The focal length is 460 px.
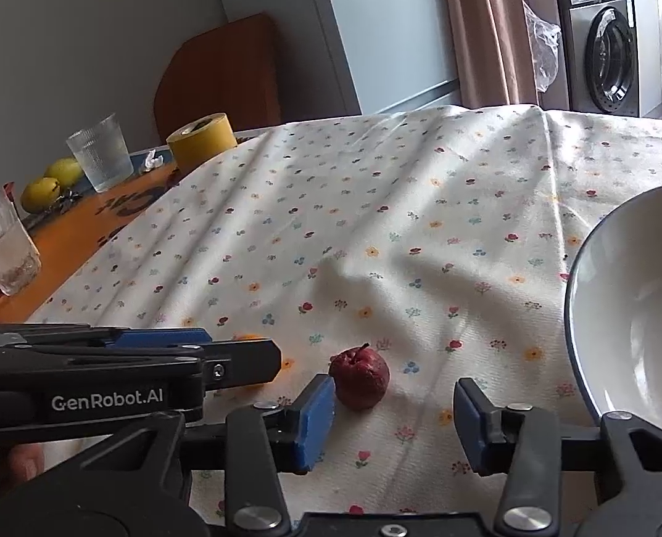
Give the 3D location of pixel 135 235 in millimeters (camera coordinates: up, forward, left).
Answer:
(31, 405, 185)

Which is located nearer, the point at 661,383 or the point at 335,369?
the point at 661,383

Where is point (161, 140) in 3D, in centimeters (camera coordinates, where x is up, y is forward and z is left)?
(35.3, 119.5, 48.2)

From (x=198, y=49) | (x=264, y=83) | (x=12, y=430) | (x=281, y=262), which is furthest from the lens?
(x=198, y=49)

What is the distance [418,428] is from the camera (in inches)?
6.71

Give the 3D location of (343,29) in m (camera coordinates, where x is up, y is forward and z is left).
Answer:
(0.497, 0.871, -0.014)

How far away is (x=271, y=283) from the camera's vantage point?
0.283 m

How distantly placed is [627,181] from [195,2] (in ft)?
4.259

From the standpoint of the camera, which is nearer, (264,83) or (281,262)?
(281,262)

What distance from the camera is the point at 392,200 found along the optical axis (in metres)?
0.303

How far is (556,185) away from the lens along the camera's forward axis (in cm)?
27.7

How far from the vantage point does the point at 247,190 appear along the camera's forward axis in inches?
15.39

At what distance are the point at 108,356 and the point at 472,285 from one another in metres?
0.170

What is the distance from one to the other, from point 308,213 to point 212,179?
157mm

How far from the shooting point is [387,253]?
10.55 inches

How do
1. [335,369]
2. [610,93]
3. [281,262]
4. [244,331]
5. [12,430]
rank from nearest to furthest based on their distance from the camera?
[12,430]
[335,369]
[244,331]
[281,262]
[610,93]

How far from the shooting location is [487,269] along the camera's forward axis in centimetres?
22.9

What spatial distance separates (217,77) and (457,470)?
1.122 meters

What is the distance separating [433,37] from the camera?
3.274 ft

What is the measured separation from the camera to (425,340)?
20.6 cm

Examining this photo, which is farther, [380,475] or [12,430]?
[380,475]

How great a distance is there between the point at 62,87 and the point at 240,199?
1036 millimetres

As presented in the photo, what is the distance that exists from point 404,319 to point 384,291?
0.95 inches
